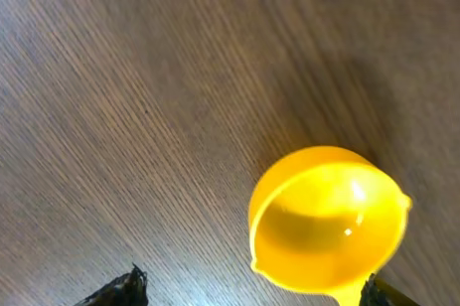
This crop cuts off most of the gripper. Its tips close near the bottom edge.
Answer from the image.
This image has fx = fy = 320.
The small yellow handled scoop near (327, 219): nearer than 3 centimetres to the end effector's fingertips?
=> No.
